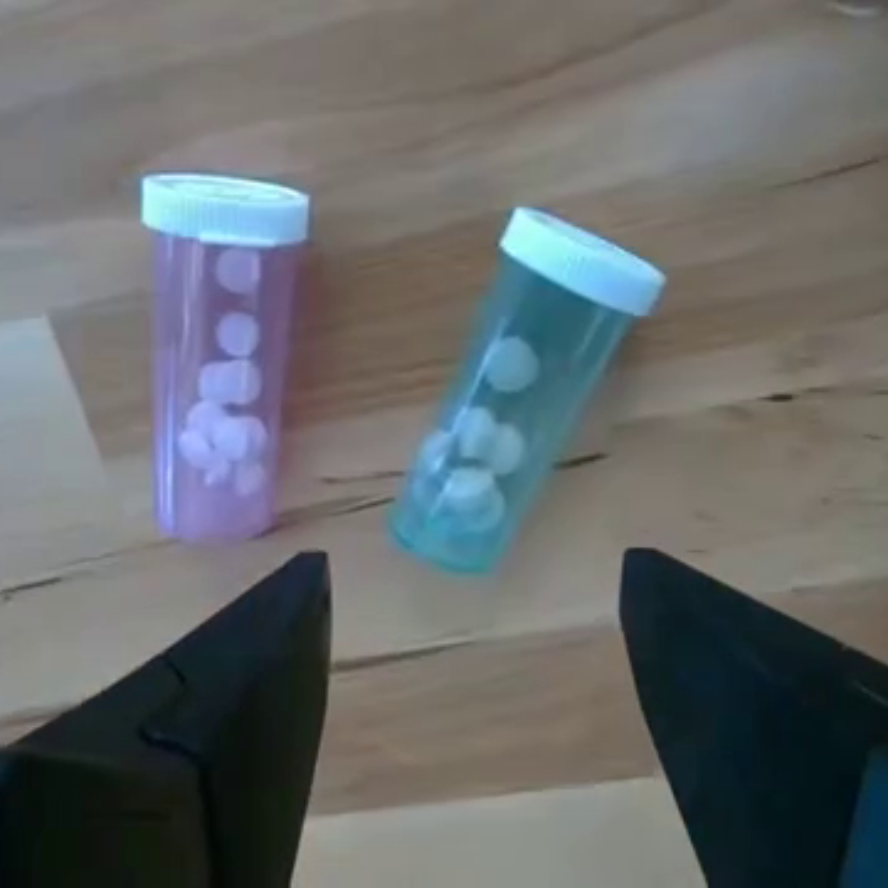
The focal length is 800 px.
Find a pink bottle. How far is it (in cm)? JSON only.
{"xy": [215, 351], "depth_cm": 13.9}
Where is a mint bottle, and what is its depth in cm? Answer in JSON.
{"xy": [519, 386], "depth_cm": 14.1}
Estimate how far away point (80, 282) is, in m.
0.153
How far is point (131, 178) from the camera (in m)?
0.146
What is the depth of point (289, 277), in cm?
13.5
